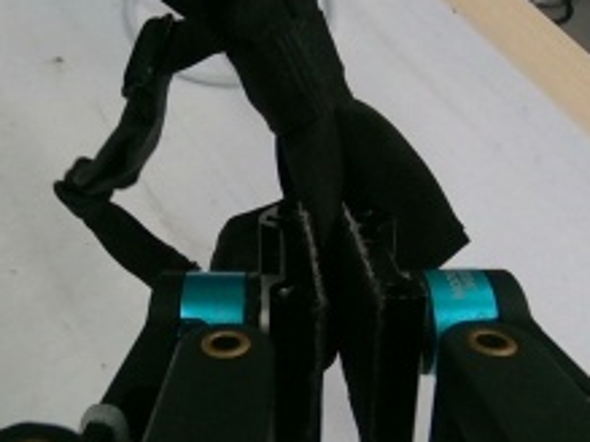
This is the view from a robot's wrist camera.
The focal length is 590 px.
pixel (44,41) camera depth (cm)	35.9
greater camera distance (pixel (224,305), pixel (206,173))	pixel (206,173)
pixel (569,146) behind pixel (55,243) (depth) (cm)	6.1
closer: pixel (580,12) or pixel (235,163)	pixel (235,163)
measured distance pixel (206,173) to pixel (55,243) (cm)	8.9
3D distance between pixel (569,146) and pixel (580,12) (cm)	121.0
